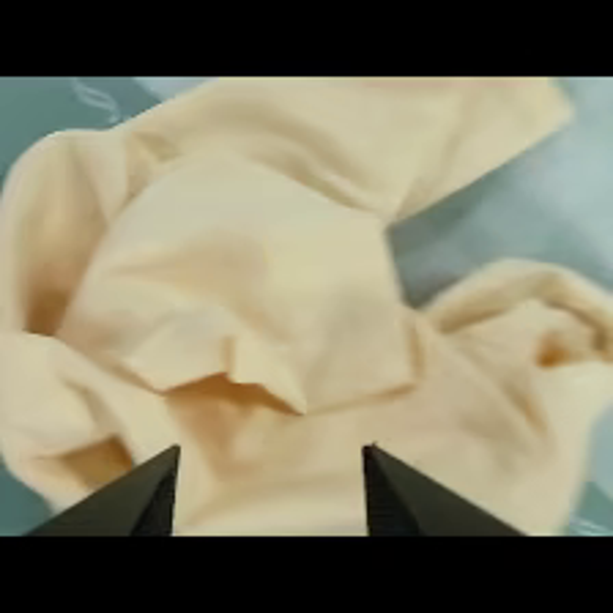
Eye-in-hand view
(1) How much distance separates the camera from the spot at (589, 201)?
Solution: 30.5 centimetres
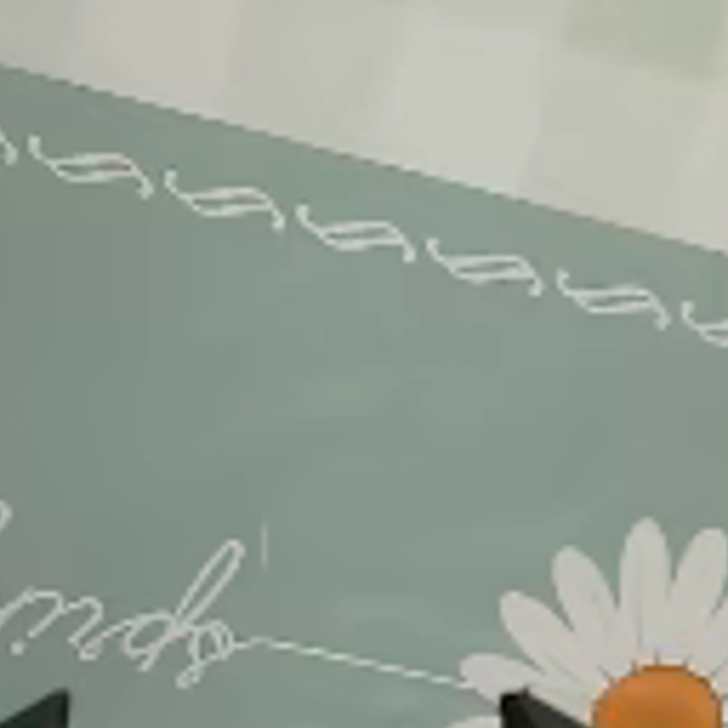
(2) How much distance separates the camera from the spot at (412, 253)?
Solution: 35.5 centimetres
